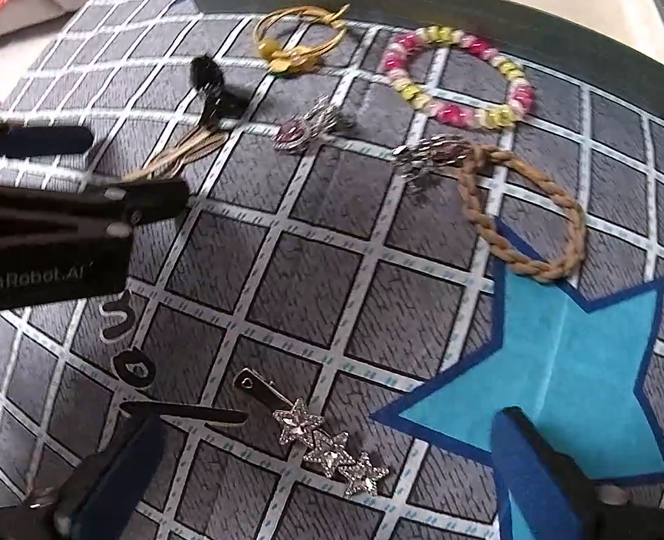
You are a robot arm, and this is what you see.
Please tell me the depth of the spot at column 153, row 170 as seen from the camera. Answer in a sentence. Its depth is about 17.4 centimeters.
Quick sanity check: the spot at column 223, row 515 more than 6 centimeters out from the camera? yep
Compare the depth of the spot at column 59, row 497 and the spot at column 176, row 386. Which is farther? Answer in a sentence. It would be the spot at column 176, row 386.
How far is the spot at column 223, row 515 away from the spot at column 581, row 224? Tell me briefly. Roughly 18.0 centimeters.
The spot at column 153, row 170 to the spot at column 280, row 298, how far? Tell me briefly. 9.3 centimeters or so.
